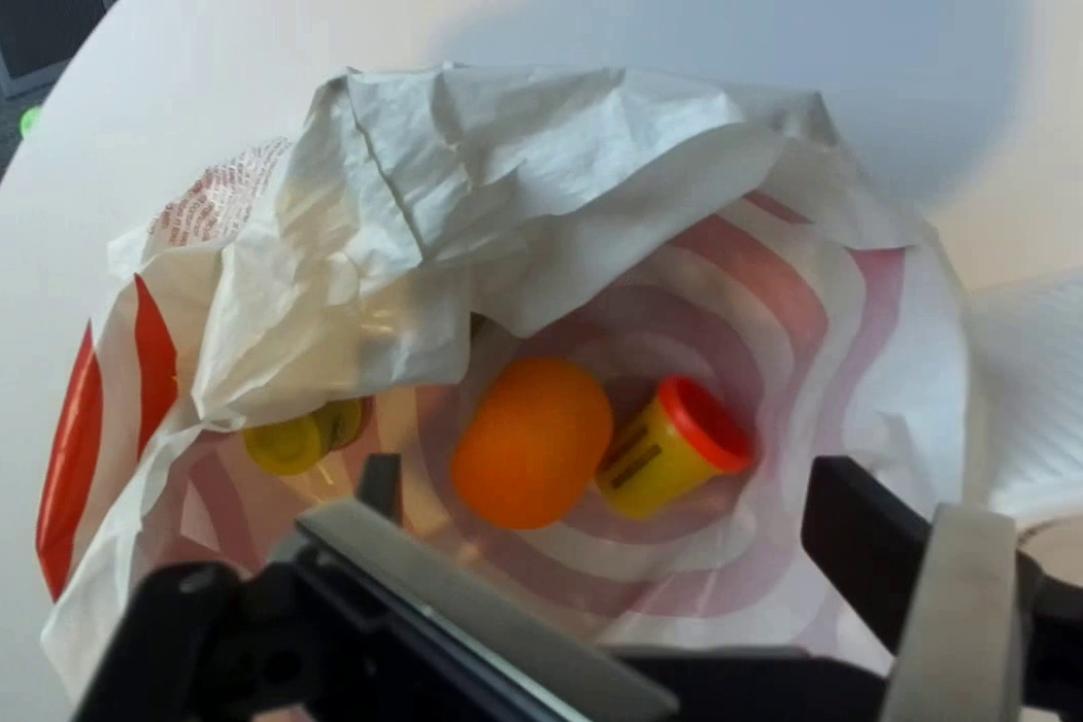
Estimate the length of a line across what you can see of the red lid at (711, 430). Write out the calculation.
Actual size ≈ 4.6 cm
Edges: (664, 379), (744, 466)
Size in pixels = √((744 - 664)² + (466 - 379)²) = 118 px
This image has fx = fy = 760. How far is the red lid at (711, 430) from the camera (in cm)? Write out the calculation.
Distance from the camera = focal length · actual size / size in pixels = 760 · 4.6 / 118 = 29.6 cm
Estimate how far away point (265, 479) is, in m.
0.383
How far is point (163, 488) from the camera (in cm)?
28.0
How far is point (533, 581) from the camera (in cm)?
39.0
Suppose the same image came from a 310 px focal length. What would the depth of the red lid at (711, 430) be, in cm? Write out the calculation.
Distance from the camera = focal length · actual size / size in pixels = 310 · 4.6 / 118 = 12.1 cm
